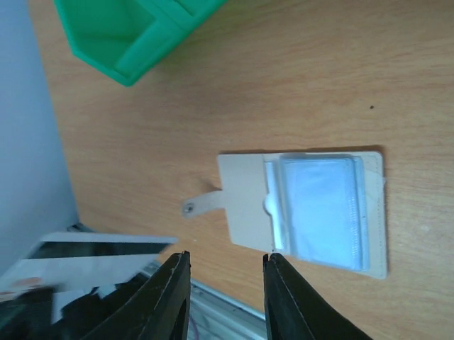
[request] Is the blue card at (322,210) within a radius of 7 cm around the gripper fingertips? Yes or no?
[reply] no
[request] Is the holder at (248,200) within a radius of 30 cm around the gripper fingertips? Yes or no?
[reply] yes
